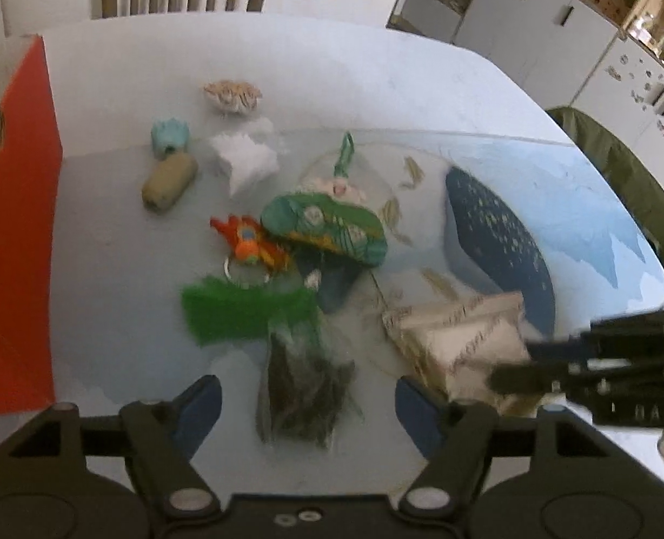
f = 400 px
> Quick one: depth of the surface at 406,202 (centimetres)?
32.1
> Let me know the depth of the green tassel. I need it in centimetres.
22.1
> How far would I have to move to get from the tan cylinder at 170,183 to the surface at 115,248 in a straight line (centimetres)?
5.5
